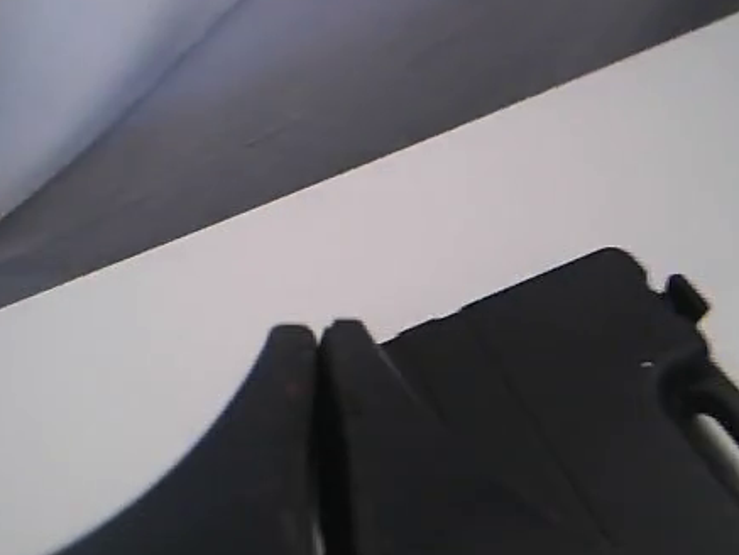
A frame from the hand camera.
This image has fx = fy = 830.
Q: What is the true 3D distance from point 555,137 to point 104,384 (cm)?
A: 36.0
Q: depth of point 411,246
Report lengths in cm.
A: 56.9
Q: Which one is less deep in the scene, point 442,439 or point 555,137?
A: point 442,439
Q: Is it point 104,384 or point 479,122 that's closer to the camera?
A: point 104,384
